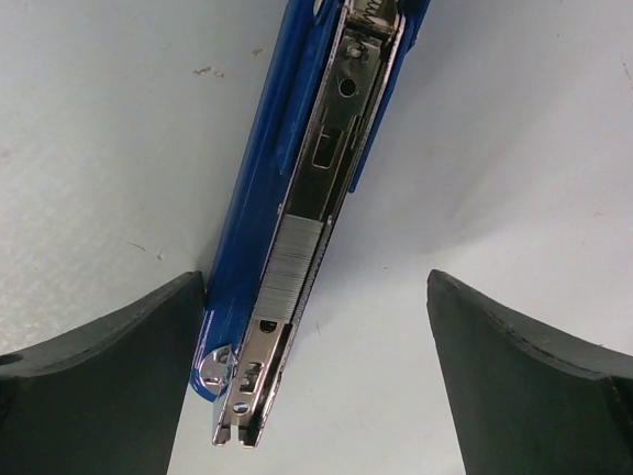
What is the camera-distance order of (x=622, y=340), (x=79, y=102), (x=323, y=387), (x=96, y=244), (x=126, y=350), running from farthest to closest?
1. (x=622, y=340)
2. (x=323, y=387)
3. (x=96, y=244)
4. (x=79, y=102)
5. (x=126, y=350)

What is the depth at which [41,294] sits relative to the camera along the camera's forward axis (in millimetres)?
150

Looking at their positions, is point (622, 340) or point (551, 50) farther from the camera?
point (622, 340)

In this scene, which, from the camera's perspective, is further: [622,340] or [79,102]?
[622,340]

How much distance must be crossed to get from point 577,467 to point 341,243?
105mm

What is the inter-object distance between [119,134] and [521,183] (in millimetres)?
143

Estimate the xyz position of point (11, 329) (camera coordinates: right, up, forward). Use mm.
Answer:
(-111, -33, 155)

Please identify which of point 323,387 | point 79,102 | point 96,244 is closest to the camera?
point 79,102

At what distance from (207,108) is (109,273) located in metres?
0.07

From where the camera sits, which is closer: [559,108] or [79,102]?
[79,102]

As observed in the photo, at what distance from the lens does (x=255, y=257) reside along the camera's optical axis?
13.8cm

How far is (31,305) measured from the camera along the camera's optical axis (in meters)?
0.15

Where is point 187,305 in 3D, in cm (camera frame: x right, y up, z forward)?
(-3.9, -2.0, 13.0)

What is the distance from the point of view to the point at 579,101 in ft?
0.50

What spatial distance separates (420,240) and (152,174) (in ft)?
0.33

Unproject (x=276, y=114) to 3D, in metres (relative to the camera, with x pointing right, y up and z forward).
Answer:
(-0.011, 0.034, 0.119)

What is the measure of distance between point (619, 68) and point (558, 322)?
115 millimetres

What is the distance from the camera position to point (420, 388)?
0.21 meters

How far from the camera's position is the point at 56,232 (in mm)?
141

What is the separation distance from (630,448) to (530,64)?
125 mm

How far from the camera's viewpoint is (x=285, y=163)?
120 mm

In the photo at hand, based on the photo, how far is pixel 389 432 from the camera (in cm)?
22.1

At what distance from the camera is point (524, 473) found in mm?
82
